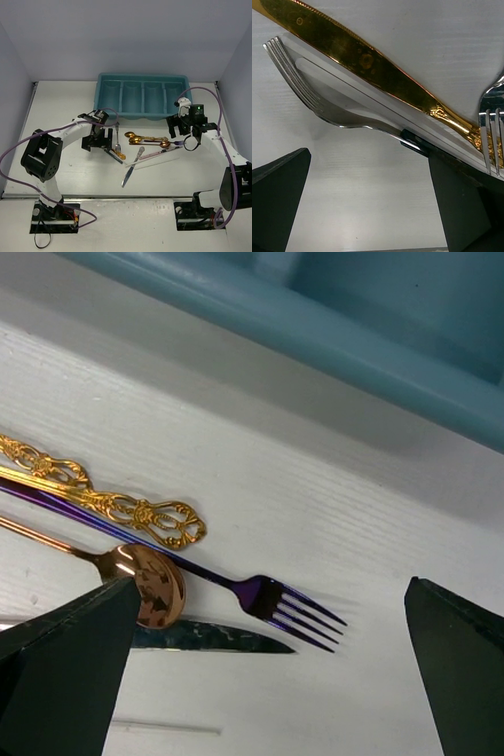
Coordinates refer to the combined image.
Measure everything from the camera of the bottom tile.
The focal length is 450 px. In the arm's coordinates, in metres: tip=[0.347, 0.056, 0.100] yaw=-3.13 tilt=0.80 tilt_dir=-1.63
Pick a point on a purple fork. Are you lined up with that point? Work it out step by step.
Purple fork: pixel (301, 616)
Going straight down, the gripper lands at: (258, 553)
Error right in the image ≈ 0.024 m
Error up in the image ≈ -0.036 m
Image right, in the arm's axes = (cos(yaw), sin(yaw)) = (cos(-3.13), sin(-3.13)) = (-1.000, -0.012)
Image up, in the arm's axes = (-sin(yaw), cos(yaw)) = (0.012, -1.000)
Move = error right × image right + error up × image up = 0.024 × (-1.000, -0.012) + (-0.036) × (0.012, -1.000) = (-0.024, 0.036) m
New position = tip + move = (0.347, 0.056) + (-0.024, 0.036) = (0.323, 0.092) m
Length of the move = √((-0.024)² + 0.036²) = 0.043 m
Lined up (within 0.02 m)? 0.043 ≥ 0.02, so no
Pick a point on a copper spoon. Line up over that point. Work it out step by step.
Copper spoon: pixel (158, 590)
Going straight down, the gripper lands at: (258, 553)
Error right in the image ≈ -0.049 m
Error up in the image ≈ -0.014 m
Image right, in the arm's axes = (cos(yaw), sin(yaw)) = (cos(-3.13), sin(-3.13)) = (-1.000, -0.012)
Image up, in the arm's axes = (-sin(yaw), cos(yaw)) = (0.012, -1.000)
Move = error right × image right + error up × image up = -0.049 × (-1.000, -0.012) + (-0.014) × (0.012, -1.000) = (0.049, 0.015) m
New position = tip + move = (0.347, 0.056) + (0.049, 0.015) = (0.396, 0.071) m
Length of the move = √(0.049² + 0.015²) = 0.051 m
Lined up before moving (within 0.02 m)? 0.051 ≥ 0.02, so no
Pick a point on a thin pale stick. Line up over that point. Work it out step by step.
Thin pale stick: pixel (168, 728)
Going straight down, the gripper lands at: (258, 553)
Error right in the image ≈ -0.052 m
Error up in the image ≈ -0.098 m
Image right, in the arm's axes = (cos(yaw), sin(yaw)) = (cos(-3.13), sin(-3.13)) = (-1.000, -0.012)
Image up, in the arm's axes = (-sin(yaw), cos(yaw)) = (0.012, -1.000)
Move = error right × image right + error up × image up = -0.052 × (-1.000, -0.012) + (-0.098) × (0.012, -1.000) = (0.051, 0.099) m
New position = tip + move = (0.347, 0.056) + (0.051, 0.099) = (0.398, 0.155) m
Length of the move = √(0.051² + 0.099²) = 0.111 m
Lined up before moving (within 0.02 m)? 0.111 ≥ 0.02, so no
